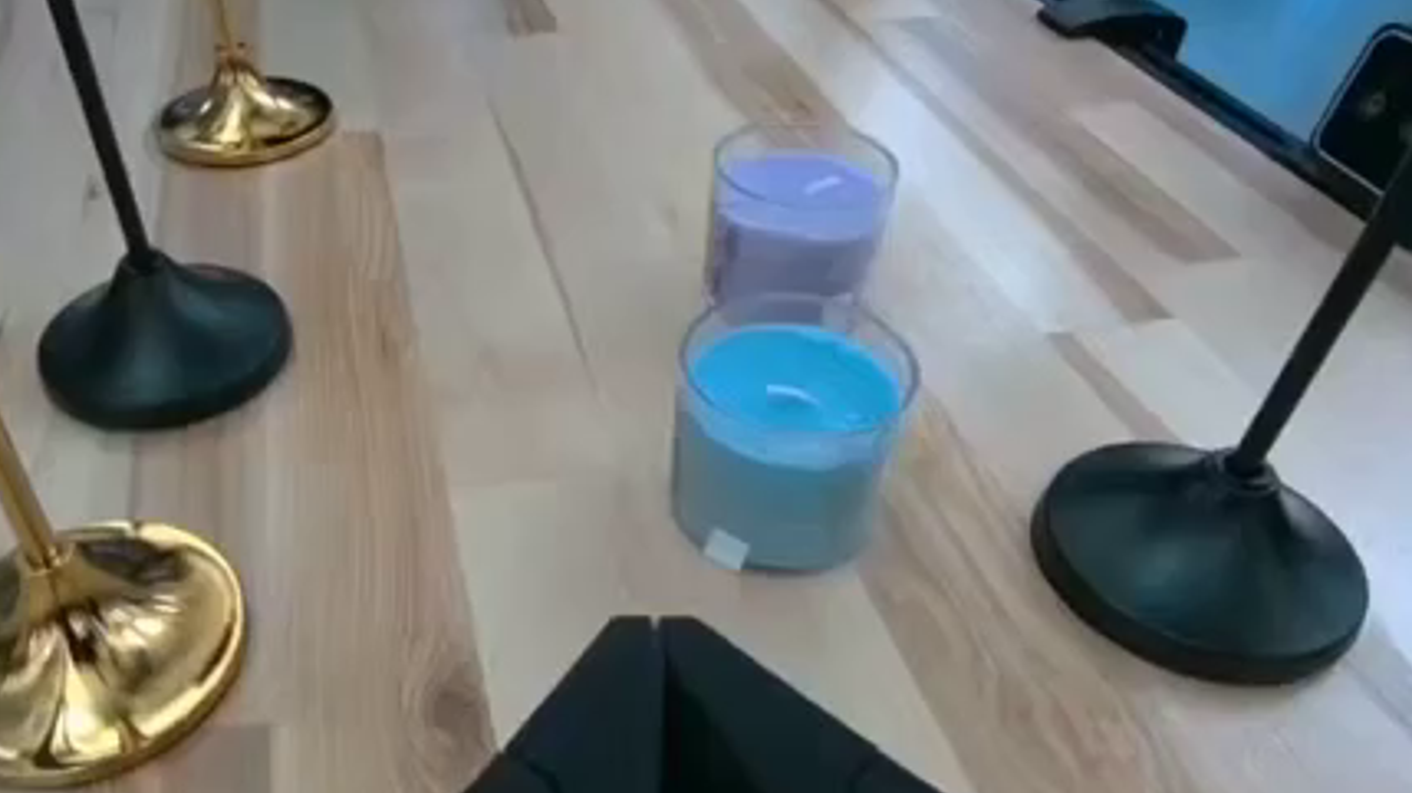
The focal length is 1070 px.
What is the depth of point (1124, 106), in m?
0.427
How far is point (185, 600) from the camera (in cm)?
23.4
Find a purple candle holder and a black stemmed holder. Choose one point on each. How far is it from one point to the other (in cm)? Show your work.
Purple candle holder: pixel (801, 192), depth: about 30.5 cm
Black stemmed holder: pixel (1202, 564), depth: about 23.5 cm
Gap in the image plane: about 12.6 cm
Depth gap = 30.5 - 23.5 = 7.0 cm
Total distance = sqrt(gap in the image plane^2 + depth gap^2) = sqrt(12.6^2 + 7.0^2) = 14.4 cm
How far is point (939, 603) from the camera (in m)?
0.242
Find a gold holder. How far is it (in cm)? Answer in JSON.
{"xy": [77, 659], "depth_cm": 21.7}
